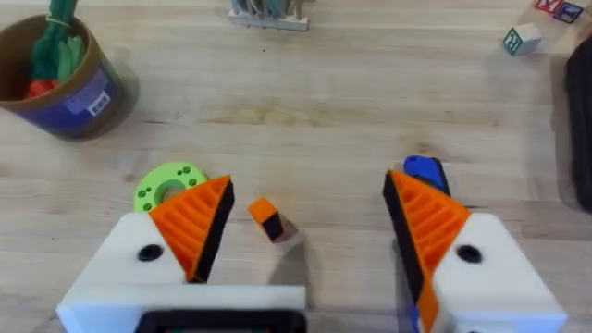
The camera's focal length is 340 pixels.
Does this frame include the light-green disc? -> Yes.
